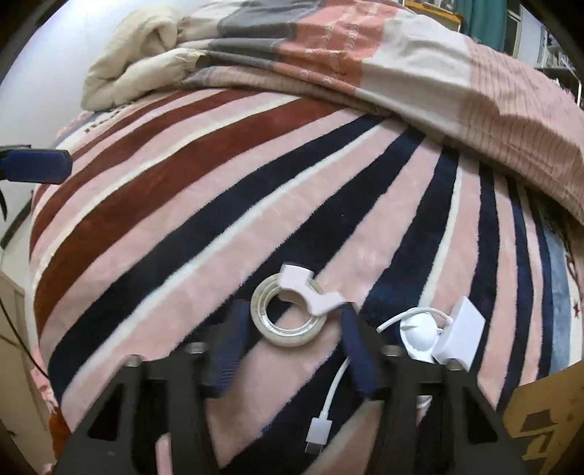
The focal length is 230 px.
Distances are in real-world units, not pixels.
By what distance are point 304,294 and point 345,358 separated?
1.70 inches

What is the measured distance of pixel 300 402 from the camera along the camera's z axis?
96mm

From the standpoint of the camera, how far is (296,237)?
0.508 ft

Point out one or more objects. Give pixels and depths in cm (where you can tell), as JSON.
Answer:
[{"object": "coiled cable", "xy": [417, 336]}, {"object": "USB plug", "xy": [319, 431], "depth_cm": 8.5}, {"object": "clear tape roll", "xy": [288, 317]}]

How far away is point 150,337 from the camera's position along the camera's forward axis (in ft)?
0.356

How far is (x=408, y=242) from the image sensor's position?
157mm

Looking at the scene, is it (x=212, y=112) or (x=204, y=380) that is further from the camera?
(x=212, y=112)

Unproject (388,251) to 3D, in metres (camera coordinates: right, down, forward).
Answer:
(0.070, 0.002, 0.152)

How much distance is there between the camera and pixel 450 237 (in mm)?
163

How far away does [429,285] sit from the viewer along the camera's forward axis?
5.35 inches

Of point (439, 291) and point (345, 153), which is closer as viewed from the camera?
point (439, 291)

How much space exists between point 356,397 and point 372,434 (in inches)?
1.01

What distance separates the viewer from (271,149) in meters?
0.217

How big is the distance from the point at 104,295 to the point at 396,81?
41.7 centimetres

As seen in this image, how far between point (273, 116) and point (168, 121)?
0.164m

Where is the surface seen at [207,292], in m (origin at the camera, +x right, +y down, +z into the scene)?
(-0.051, 0.026, 0.129)

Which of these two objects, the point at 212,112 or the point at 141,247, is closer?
the point at 141,247

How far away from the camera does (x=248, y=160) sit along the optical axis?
0.673 ft
